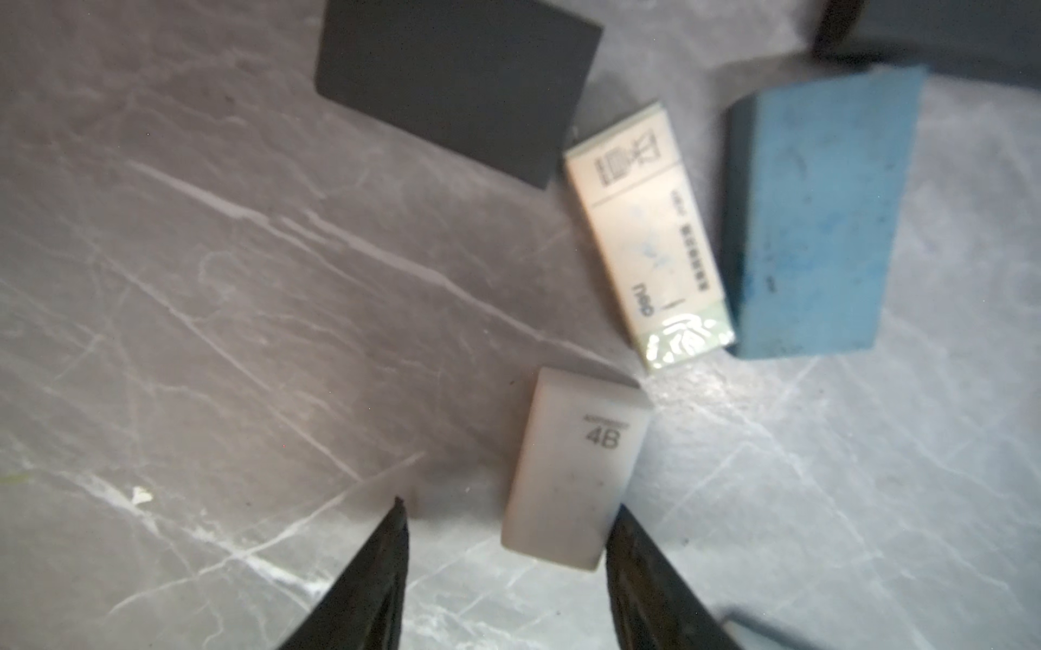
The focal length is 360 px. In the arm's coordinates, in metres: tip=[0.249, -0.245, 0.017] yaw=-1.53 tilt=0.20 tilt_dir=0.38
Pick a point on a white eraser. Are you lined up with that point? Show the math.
White eraser: at (575, 472)
Going straight down, the gripper lands at: (509, 525)
Offset right in the picture: about 0.015 m
Offset up in the picture: about 0.022 m
Picture right, in the arm's axes = (cos(yaw), sin(yaw)) = (cos(-1.53), sin(-1.53)) = (0.041, -0.999)
Picture up, in the arm's axes = (-sin(yaw), cos(yaw)) = (0.999, 0.041)
Move = offset right * picture right + offset up * picture up = 0.015 * (0.041, -0.999) + 0.022 * (0.999, 0.041) = (0.023, -0.014) m
Goal = tip + move = (0.249, -0.245) + (0.023, -0.014) = (0.272, -0.259) m
Length of the move = sqrt(0.023^2 + (-0.014)^2) = 0.027 m
Lined up (within 0.02 m)? 0.027 >= 0.02, so no
